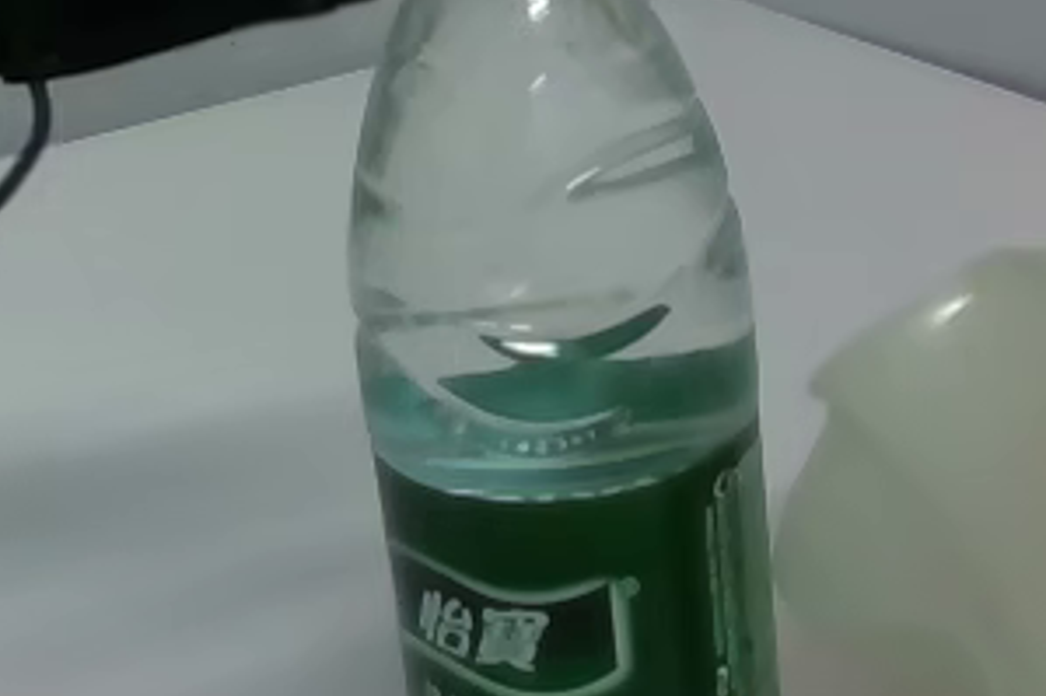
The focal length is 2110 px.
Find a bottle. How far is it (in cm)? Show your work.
Pixel: (547, 250)
Endpoints: (360, 375), (753, 332)
Apparent size = √((753 - 360)² + (375 - 332)²) = 395 px
Real size ≈ 5.8 cm
Distance from the camera = focal length · real size / apparent size = 2110 · 5.8 / 395 = 31.0 cm
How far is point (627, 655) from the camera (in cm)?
30.9
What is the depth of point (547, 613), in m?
0.31
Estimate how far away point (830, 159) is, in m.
0.64
